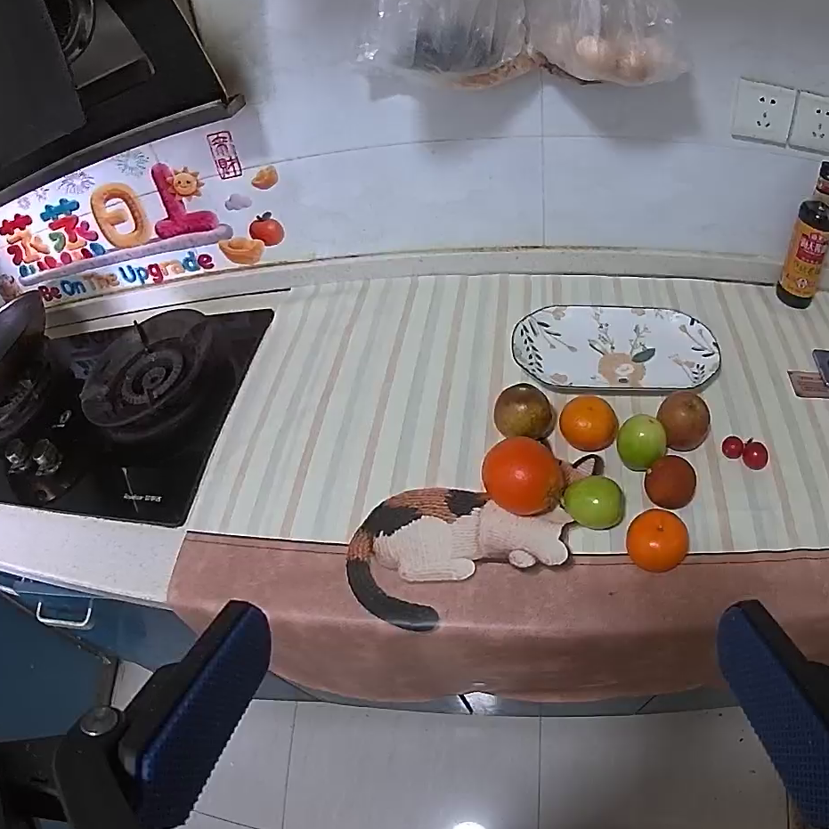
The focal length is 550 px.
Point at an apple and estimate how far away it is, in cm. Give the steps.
Pixel: (643, 435)
Edges: (641, 415), (641, 470)
Apparent size = 470 - 415 = 55 px
Real size ≈ 5.9 cm
Depth = focal length × real size / apparent size = 550 × 5.9 / 55 = 59.0 cm
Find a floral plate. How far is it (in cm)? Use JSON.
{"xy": [568, 347], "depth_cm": 71.5}
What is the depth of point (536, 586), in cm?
52.5
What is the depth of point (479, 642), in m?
0.511
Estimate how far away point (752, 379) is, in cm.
67.2
